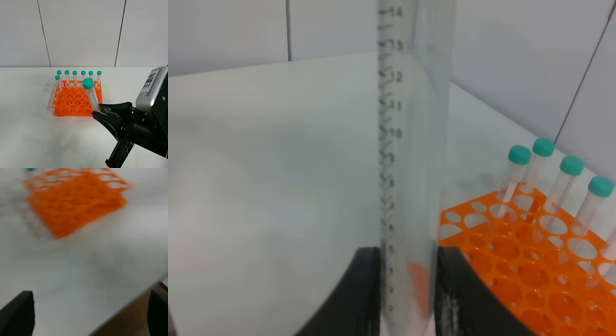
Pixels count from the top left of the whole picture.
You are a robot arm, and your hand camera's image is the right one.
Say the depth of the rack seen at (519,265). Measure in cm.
Approximately 39.4 centimeters.
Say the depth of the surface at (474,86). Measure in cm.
Approximately 78.6 centimeters.
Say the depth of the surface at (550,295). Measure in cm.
Approximately 37.3 centimeters.
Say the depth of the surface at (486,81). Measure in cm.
Approximately 75.9 centimeters.
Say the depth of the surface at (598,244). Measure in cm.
Approximately 43.3 centimeters.
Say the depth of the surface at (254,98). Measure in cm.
Approximately 67.9 centimeters.
